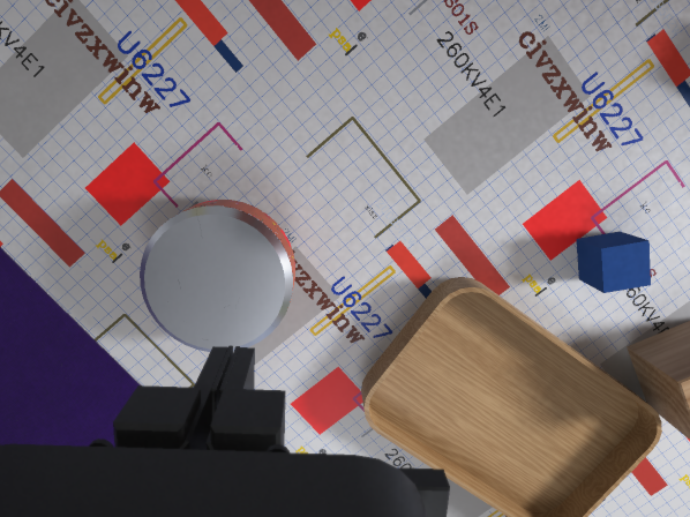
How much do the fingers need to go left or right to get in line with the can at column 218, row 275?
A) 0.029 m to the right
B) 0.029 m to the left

B

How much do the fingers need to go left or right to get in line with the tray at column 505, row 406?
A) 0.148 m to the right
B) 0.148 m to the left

A

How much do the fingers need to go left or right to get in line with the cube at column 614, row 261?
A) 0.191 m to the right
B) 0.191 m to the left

A

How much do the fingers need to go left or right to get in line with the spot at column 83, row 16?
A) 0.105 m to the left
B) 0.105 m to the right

A

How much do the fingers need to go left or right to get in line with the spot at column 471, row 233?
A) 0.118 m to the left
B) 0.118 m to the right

B

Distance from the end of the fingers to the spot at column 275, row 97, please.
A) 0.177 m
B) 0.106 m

A

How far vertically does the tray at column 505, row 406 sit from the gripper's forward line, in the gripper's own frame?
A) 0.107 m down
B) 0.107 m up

A

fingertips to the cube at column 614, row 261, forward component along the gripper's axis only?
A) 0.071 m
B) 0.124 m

B

